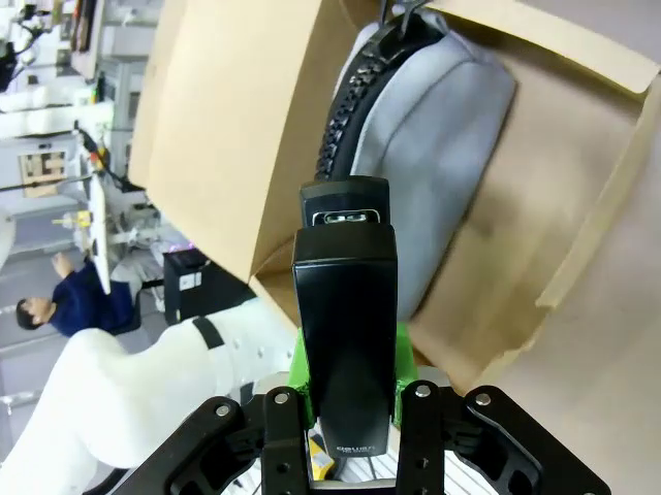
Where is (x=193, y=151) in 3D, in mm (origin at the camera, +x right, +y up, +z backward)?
(-117, 90, -299)

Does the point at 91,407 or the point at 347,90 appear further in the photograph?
the point at 91,407

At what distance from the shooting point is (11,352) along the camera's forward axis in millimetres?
2470

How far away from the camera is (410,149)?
0.627 feet

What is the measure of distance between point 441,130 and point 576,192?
8.9 centimetres

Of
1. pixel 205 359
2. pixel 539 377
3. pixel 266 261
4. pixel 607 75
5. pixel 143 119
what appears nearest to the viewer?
pixel 607 75

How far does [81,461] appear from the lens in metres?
0.327

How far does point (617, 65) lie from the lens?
0.093 meters

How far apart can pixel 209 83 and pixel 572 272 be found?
0.922ft

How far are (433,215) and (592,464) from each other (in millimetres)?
215

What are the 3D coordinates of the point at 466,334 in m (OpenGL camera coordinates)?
(0.098, -0.057, -0.256)

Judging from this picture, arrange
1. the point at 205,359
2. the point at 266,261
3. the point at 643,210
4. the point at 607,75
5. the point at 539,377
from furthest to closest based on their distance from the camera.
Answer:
the point at 205,359 → the point at 266,261 → the point at 539,377 → the point at 643,210 → the point at 607,75

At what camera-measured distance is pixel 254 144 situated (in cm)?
25.4

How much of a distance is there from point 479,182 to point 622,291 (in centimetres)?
11.6

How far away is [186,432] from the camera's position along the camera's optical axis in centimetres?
8.9

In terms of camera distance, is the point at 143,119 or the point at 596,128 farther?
the point at 143,119

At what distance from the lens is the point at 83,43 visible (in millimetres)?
1252

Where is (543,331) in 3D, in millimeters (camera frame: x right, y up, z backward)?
(138, -49, -214)

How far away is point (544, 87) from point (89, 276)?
2.588m

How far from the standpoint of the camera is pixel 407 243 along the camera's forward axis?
22.8 centimetres

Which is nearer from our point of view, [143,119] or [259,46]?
[259,46]

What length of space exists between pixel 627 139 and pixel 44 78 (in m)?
4.559

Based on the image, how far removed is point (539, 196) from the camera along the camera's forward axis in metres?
0.202
